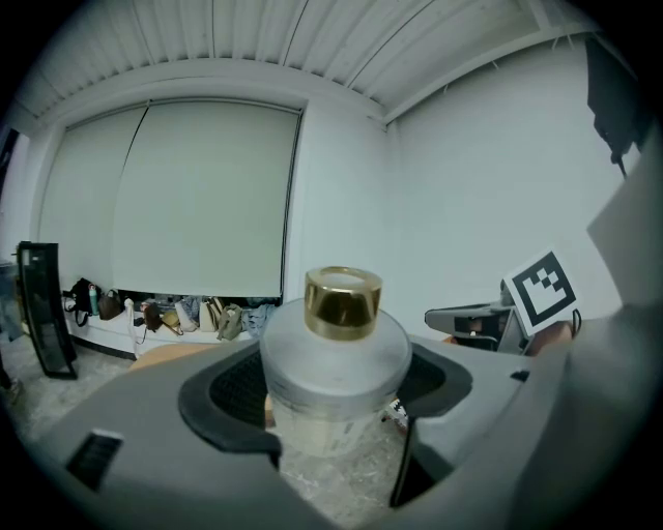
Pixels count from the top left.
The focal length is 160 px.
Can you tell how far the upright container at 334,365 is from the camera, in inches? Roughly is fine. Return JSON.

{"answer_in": 3}

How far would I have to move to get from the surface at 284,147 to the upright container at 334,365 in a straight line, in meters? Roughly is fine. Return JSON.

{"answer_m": 1.81}

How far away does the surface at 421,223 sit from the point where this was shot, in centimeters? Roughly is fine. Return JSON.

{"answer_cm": 136}

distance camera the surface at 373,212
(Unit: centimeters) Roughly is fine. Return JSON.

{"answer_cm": 159}

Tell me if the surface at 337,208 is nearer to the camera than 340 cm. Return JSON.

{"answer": true}

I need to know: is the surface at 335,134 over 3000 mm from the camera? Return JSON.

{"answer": false}

